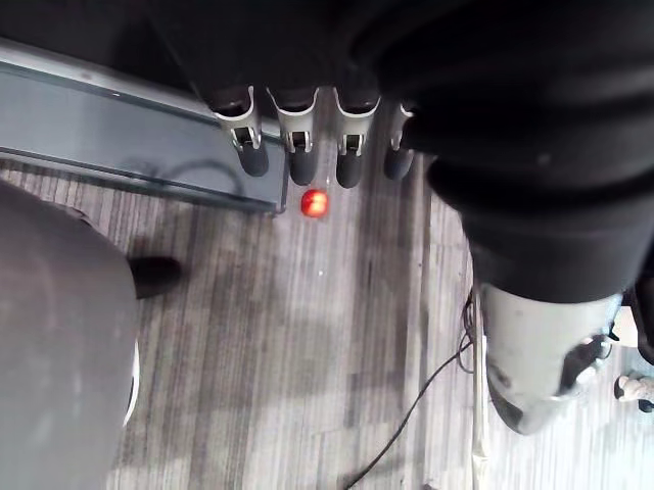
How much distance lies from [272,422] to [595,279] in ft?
2.318

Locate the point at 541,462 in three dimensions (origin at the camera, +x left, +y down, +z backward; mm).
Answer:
(-737, 753, -1127)

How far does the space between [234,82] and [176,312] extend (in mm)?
585

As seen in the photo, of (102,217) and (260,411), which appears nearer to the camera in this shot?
(102,217)

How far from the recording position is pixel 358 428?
75.0 centimetres

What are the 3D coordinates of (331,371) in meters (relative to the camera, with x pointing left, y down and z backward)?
(0.013, 0.268, -0.717)

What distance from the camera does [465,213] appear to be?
0.077 metres

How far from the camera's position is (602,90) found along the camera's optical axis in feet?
0.156

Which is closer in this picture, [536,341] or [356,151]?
[536,341]

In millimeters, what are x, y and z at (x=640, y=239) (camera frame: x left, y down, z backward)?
(-67, -3, -68)

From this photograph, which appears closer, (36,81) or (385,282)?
(36,81)

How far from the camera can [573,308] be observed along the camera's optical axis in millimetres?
98

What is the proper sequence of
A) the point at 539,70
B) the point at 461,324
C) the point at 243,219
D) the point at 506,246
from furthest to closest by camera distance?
the point at 461,324 → the point at 243,219 → the point at 506,246 → the point at 539,70

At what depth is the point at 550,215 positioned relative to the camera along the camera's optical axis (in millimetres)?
62

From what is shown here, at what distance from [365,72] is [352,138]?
0.075 m

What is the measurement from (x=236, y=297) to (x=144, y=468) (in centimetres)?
33.9

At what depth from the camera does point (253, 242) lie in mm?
637

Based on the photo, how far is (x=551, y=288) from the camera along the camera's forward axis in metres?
0.083

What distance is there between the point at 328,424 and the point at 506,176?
77.0 cm

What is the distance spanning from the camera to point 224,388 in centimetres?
61.8

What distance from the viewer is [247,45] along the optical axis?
0.070 meters

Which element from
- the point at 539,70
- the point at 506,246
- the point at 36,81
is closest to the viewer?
the point at 539,70

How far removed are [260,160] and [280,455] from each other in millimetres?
706
